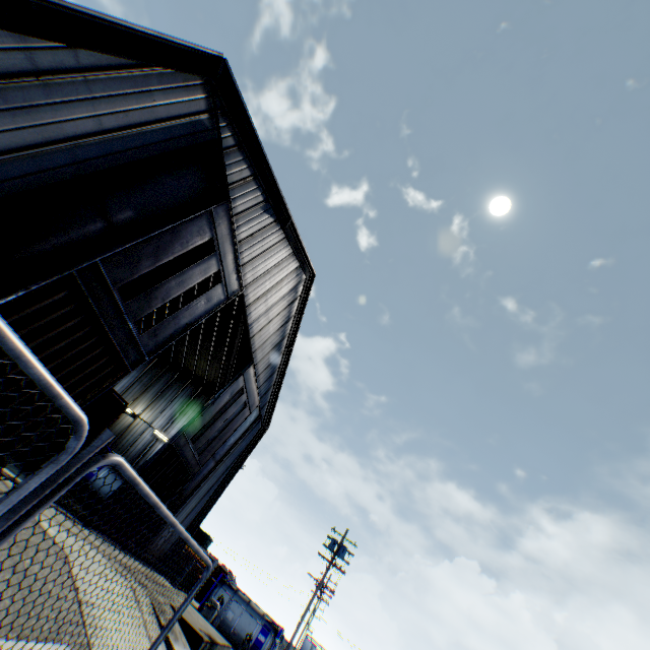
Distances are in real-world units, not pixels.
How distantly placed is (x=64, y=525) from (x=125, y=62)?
13780 millimetres

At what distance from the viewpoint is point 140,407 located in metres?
27.8

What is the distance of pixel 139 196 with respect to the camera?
34.4 ft

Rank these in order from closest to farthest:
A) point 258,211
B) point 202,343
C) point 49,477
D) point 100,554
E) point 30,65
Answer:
point 49,477 → point 30,65 → point 100,554 → point 258,211 → point 202,343

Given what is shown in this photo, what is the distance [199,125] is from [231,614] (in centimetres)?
3516

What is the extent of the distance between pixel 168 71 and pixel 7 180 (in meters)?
5.14

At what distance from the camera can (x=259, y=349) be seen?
66.7ft

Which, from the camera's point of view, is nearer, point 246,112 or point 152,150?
point 152,150

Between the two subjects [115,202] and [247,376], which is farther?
[247,376]

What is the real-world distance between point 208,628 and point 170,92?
24.3m

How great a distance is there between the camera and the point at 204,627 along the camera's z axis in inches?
645

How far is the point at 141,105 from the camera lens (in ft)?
29.6

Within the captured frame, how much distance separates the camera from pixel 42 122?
7410 millimetres

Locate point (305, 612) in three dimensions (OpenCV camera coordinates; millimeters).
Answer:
(-1321, 19200, 21672)

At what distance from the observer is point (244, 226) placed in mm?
14562

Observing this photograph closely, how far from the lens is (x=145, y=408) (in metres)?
27.7

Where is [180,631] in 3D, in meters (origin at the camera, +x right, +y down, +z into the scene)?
(-5.84, 12.36, 13.12)

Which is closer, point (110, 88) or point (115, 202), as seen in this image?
point (110, 88)

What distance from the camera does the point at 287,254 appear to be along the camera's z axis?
18.6 metres

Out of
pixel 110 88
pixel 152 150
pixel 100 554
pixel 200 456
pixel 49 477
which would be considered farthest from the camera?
pixel 200 456

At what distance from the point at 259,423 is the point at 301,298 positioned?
10.4 meters

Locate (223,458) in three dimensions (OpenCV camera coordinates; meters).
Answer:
(-6.83, 9.02, 21.95)

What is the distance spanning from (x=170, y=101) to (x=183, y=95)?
51cm
